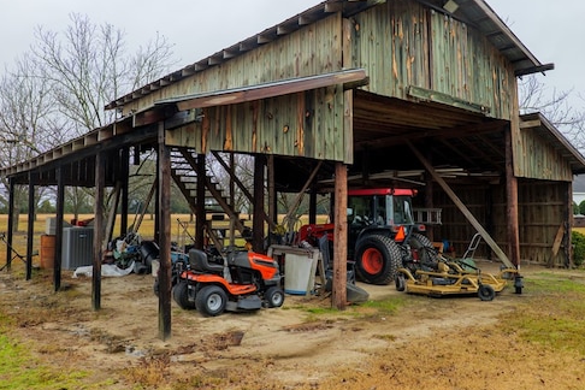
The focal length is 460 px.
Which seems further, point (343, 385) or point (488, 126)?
point (488, 126)

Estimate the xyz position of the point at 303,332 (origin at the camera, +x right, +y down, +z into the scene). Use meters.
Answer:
(0.15, 1.77, 5.98)

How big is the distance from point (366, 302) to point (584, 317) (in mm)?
3224

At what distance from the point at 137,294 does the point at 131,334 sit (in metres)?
2.91

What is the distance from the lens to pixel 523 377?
4338 millimetres

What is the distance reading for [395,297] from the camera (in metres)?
8.31

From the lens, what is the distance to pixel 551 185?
44.3 feet

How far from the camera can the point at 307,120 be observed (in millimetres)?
7179

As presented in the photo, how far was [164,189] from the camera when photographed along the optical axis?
18.8ft

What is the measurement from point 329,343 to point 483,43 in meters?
7.67

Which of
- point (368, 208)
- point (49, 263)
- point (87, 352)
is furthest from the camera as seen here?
point (49, 263)

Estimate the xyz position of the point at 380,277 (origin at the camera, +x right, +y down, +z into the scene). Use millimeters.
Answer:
(1813, 1677, 9422)

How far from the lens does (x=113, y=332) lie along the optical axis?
603 cm

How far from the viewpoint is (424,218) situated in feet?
41.4

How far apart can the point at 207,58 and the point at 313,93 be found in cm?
396

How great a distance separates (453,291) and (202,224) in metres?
6.23

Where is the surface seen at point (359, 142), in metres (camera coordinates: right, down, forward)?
(1.96, -1.54, 13.30)

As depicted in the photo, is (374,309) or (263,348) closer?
(263,348)

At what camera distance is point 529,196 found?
14.1m

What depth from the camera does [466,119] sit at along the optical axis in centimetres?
1062

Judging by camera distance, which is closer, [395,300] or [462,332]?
[462,332]

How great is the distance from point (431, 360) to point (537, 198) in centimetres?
1100

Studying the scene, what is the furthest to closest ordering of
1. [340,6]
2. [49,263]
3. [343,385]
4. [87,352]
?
[49,263] > [340,6] > [87,352] > [343,385]
